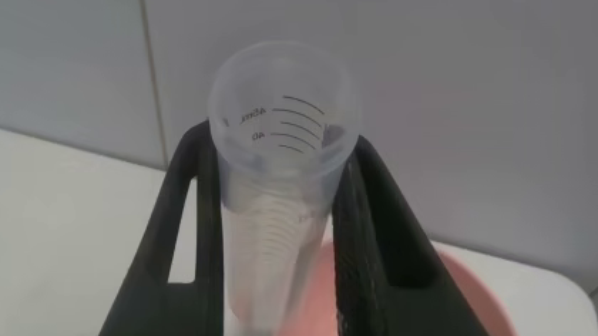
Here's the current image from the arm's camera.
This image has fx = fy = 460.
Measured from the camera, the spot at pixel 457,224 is 0.416 meters away.
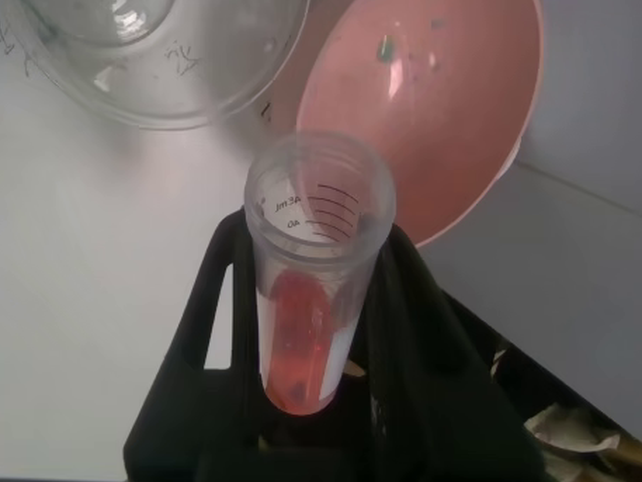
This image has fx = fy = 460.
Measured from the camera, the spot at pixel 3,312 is 0.229 meters away.
